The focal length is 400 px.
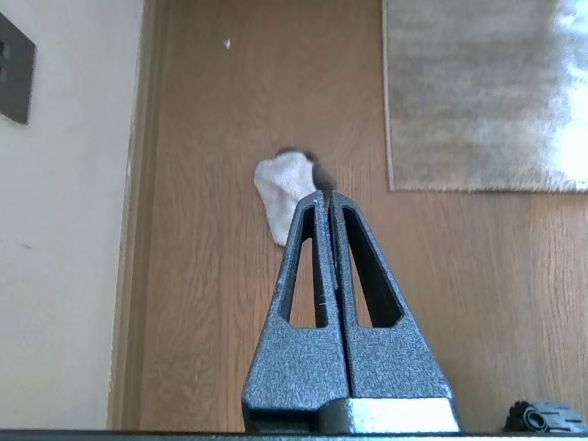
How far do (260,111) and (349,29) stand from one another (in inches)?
8.84

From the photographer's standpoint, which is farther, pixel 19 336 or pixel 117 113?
pixel 117 113

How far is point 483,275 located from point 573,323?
15.8 centimetres

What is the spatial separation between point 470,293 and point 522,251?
11.4 centimetres

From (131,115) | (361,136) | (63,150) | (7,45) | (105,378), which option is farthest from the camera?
(361,136)

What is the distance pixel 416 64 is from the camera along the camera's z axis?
2.336 feet

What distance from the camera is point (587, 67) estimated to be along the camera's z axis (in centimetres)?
70.6

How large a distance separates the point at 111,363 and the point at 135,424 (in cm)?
11.6

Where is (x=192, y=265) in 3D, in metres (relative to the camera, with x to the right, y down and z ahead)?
(-0.170, 0.075, 0.659)

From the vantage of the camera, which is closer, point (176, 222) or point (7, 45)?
point (7, 45)

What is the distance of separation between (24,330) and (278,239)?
36.8 cm

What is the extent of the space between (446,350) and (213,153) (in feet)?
1.66

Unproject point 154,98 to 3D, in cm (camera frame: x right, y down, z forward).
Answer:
(-24.1, -20.8, 68.6)

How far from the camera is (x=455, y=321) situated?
2.107ft

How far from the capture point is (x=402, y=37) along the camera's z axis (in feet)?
2.37

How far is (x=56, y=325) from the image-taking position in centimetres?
44.0

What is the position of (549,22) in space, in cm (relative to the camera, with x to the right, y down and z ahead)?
(45.8, -35.6, 72.2)

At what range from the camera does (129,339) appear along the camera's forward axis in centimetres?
58.5

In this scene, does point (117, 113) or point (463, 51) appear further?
point (463, 51)

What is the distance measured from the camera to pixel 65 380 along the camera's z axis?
0.46 m

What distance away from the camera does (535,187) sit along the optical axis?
0.67 meters

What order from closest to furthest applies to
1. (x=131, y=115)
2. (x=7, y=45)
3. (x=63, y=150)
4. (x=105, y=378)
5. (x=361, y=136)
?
(x=7, y=45) < (x=63, y=150) < (x=105, y=378) < (x=131, y=115) < (x=361, y=136)

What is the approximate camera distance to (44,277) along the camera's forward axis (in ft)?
1.36
